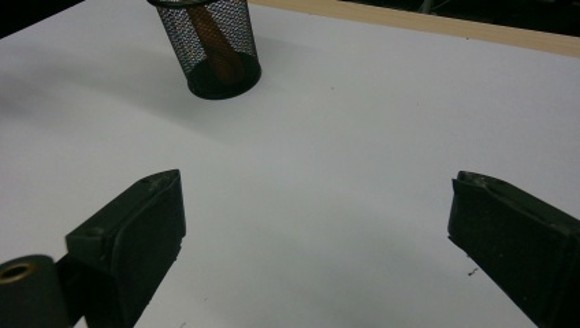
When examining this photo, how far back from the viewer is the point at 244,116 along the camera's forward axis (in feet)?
0.938

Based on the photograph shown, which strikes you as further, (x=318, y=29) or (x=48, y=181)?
(x=318, y=29)

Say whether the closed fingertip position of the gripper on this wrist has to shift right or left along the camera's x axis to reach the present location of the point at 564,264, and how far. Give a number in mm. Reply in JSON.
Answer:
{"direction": "right", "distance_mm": 46}

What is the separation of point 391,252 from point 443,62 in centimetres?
22.7

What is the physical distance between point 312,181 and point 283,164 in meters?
0.029

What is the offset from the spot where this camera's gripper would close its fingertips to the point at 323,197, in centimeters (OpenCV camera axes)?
(1.6, 1.9, 10.7)

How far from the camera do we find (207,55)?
0.889 ft

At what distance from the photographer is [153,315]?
0.178 m

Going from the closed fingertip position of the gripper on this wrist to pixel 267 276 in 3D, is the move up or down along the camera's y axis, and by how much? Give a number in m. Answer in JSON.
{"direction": "down", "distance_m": 0.065}

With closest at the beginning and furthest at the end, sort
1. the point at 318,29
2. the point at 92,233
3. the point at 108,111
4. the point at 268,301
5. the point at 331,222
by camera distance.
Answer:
the point at 92,233 < the point at 268,301 < the point at 331,222 < the point at 108,111 < the point at 318,29

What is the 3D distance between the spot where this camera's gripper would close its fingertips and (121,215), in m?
0.068

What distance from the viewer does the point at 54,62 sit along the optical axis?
1.280 feet

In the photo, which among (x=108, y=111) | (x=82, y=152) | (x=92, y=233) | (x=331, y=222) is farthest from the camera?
(x=108, y=111)

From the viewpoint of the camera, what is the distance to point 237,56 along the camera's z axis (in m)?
0.285

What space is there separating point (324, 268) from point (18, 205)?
9.92 inches

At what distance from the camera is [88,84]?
13.77 inches

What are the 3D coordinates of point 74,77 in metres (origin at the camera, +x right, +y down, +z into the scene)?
(-0.263, -0.106, 0.361)

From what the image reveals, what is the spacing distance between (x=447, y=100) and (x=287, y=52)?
0.603 ft

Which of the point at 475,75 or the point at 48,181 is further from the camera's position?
the point at 475,75

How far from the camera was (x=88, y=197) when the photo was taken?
0.789ft

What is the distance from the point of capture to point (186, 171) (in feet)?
0.816

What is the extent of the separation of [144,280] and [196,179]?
183mm

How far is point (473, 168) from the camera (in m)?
0.222

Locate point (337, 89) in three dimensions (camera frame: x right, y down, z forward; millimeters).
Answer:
(48, -75, 300)

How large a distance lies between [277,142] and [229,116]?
62 mm

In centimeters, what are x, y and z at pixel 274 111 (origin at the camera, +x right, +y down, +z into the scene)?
(-1.5, -5.0, 28.8)

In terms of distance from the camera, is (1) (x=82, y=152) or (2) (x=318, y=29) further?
(2) (x=318, y=29)
